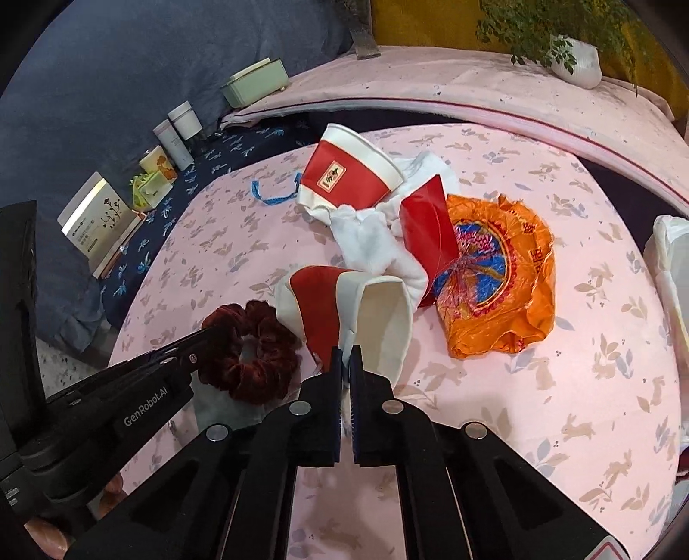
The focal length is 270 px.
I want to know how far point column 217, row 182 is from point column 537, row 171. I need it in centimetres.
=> 53.7
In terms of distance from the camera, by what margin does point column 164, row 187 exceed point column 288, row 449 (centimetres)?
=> 52.8
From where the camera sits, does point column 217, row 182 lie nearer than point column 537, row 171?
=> no
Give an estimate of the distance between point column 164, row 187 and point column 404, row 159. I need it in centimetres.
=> 67.7
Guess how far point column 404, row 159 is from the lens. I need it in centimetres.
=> 27.4
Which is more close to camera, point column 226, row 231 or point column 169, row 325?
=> point column 169, row 325
